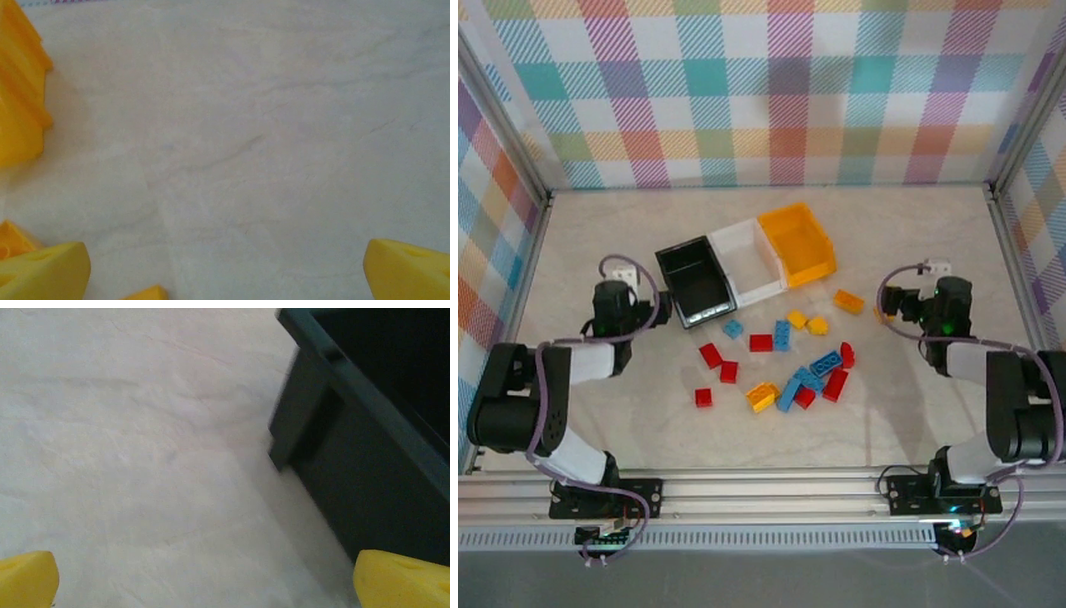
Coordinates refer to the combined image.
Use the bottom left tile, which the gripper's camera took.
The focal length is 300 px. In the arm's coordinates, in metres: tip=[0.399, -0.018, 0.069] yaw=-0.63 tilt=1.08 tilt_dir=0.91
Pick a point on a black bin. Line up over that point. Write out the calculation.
Black bin: at (389, 423)
Going straight down, the gripper lands at: (198, 597)
Error right in the picture ≈ 0.056 m
Error up in the picture ≈ 0.036 m
Picture right, in the arm's axes = (cos(yaw), sin(yaw)) = (cos(-0.63), sin(-0.63)) = (0.808, -0.589)
Picture up, in the arm's axes = (-sin(yaw), cos(yaw)) = (0.589, 0.808)
Move = error right × picture right + error up × picture up = 0.056 × (0.808, -0.589) + 0.036 × (0.589, 0.808) = (0.066, -0.004) m
Goal = tip + move = (0.399, -0.018) + (0.066, -0.004) = (0.465, -0.022) m
Length of the move = √(0.066² + (-0.004)²) = 0.066 m
Lined up before moving (within 0.02 m)? 0.066 ≥ 0.02, so no
